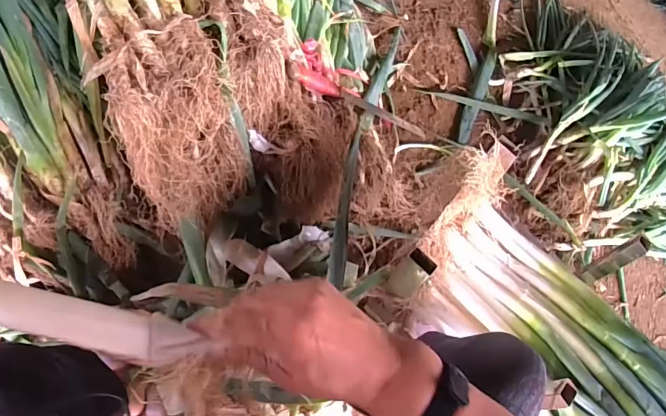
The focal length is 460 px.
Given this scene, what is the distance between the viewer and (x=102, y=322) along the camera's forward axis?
0.246m

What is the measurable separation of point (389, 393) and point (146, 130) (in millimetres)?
488

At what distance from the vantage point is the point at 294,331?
258mm

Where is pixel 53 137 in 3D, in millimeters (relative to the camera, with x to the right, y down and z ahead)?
(-469, -139, 675)

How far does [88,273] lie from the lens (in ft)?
2.389

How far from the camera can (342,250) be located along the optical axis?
2.486 feet

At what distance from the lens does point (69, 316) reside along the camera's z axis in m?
0.238

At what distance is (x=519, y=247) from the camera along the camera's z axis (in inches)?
29.59

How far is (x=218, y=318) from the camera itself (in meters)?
0.267

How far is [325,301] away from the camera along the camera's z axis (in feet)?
0.919

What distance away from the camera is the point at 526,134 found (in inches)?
46.05

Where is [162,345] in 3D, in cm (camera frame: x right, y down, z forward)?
(-10.3, 8.5, 25.6)

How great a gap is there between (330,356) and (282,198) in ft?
1.829

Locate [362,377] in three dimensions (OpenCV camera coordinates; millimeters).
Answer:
(23, 104, 275)
